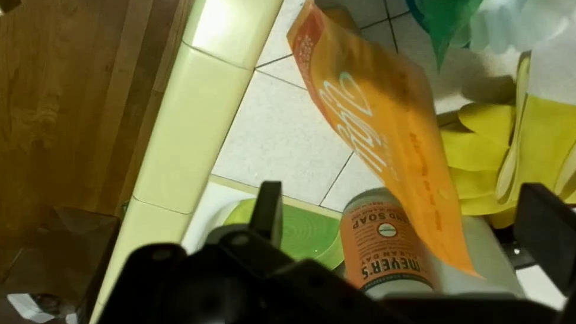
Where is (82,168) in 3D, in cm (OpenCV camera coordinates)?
(-71.1, 2.1, 156.7)

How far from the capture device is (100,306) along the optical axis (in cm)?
48.2

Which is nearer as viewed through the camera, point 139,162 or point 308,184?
point 308,184

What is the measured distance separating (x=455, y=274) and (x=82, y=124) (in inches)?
54.95

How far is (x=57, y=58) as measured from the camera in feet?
4.36

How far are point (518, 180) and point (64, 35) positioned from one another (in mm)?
1308

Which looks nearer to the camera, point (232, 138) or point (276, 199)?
point (276, 199)

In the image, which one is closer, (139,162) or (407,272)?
(407,272)

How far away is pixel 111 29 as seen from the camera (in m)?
1.28

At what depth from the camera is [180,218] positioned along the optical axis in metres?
0.41

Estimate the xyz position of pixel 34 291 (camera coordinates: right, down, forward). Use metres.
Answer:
(-0.808, 0.414, 1.460)

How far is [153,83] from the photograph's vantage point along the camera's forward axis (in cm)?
138.4

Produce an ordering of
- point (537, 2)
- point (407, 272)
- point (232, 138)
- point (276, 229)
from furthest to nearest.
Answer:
1. point (232, 138)
2. point (407, 272)
3. point (537, 2)
4. point (276, 229)

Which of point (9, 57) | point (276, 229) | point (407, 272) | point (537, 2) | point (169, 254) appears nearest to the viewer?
point (169, 254)

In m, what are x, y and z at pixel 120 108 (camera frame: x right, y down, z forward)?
(-0.537, -0.171, 1.434)

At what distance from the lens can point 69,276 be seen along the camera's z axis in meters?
1.50

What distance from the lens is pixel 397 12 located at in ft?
1.01

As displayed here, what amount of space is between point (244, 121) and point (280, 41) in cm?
7.5

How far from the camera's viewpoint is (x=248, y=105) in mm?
352

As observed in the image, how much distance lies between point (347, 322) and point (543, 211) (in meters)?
0.09

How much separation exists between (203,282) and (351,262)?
0.27 metres

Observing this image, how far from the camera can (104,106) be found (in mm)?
1426

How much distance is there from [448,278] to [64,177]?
5.059ft
